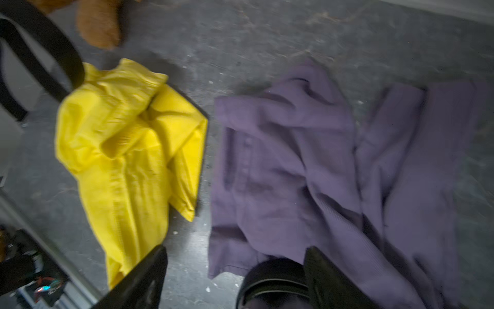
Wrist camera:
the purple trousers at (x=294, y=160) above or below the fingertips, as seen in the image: above
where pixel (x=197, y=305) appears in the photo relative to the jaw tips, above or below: below
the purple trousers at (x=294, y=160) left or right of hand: right
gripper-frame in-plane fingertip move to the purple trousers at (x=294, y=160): right: 8.4 cm, then down: 3.8 cm
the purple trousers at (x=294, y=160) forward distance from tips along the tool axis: 17.3 cm
